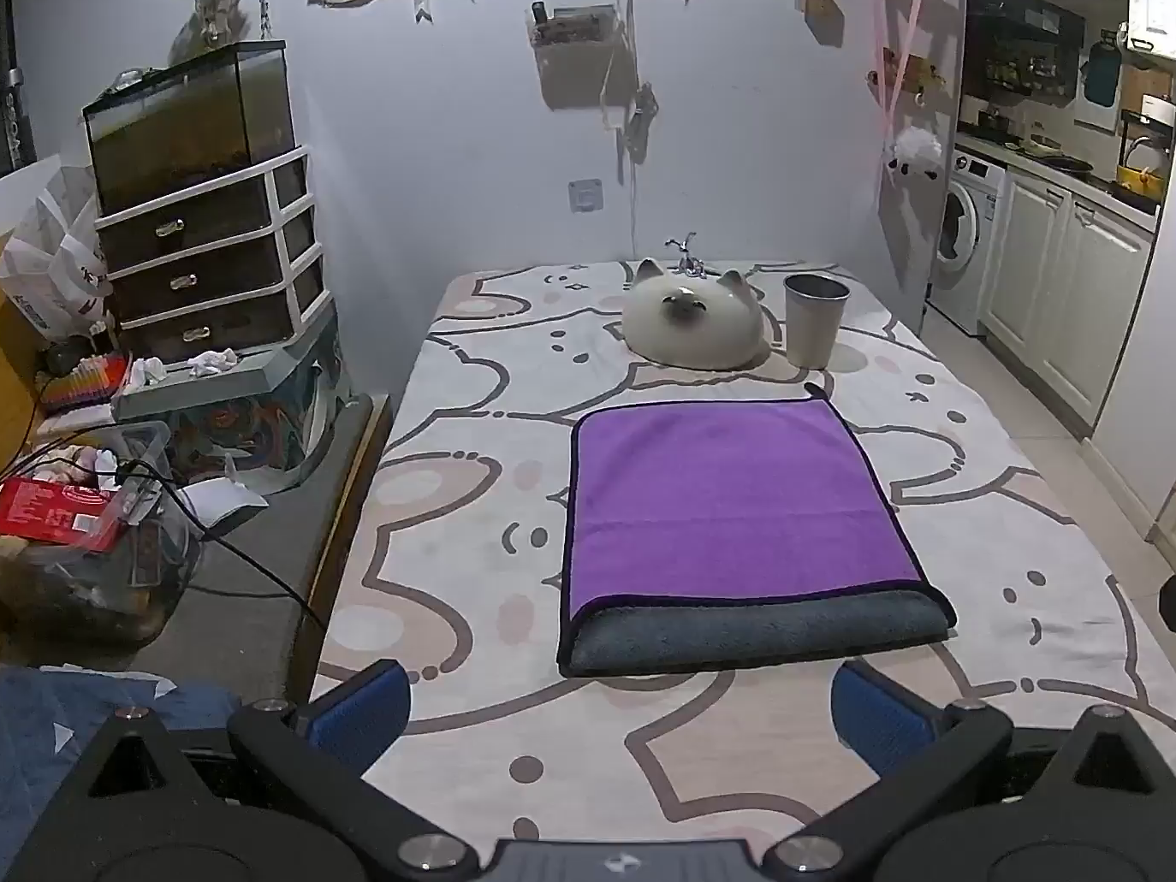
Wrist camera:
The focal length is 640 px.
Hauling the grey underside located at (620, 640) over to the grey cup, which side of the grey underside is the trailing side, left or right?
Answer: left
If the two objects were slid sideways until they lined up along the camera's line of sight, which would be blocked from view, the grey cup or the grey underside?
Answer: the grey cup
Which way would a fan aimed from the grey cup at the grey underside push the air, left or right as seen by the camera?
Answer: left
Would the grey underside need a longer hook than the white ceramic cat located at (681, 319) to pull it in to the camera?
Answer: no
